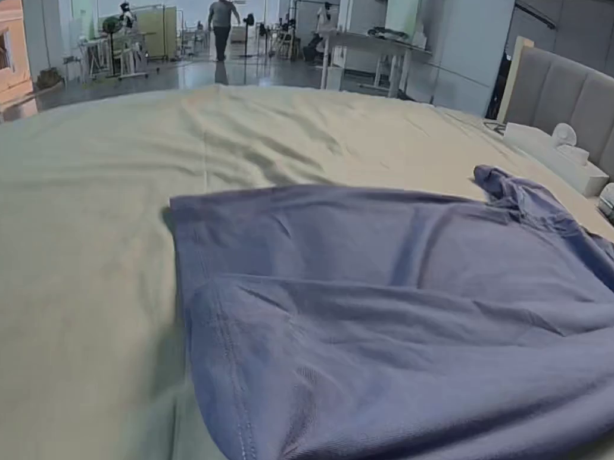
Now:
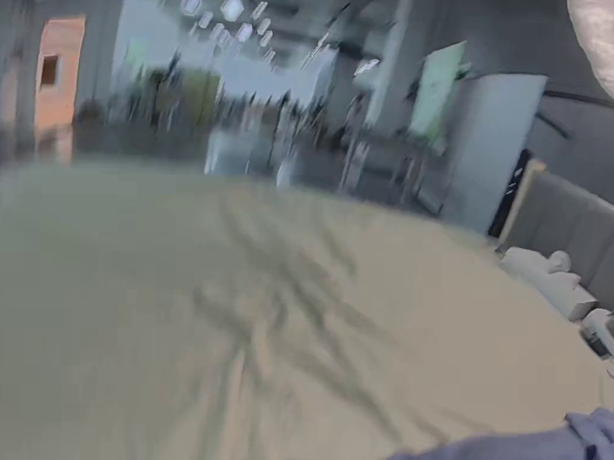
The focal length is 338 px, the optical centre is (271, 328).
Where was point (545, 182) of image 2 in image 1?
[536, 58]
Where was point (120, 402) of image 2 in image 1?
[57, 318]
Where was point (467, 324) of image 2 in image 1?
[473, 189]
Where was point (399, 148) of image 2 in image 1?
[378, 47]
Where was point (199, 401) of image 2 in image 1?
[147, 298]
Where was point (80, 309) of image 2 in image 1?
[24, 237]
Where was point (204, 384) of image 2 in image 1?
[153, 278]
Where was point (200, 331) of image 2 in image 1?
[150, 225]
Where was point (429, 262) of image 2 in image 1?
[420, 135]
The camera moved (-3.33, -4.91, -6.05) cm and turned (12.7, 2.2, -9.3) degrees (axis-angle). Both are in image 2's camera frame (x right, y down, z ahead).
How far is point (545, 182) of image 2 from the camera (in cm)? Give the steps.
Match in image 1: (536, 58)
Lens distortion: too large to triangulate
Depth ≈ 92.5 cm
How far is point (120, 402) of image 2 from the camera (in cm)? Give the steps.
Match in image 1: (57, 318)
Lens distortion: too large to triangulate
Depth ≈ 26.6 cm
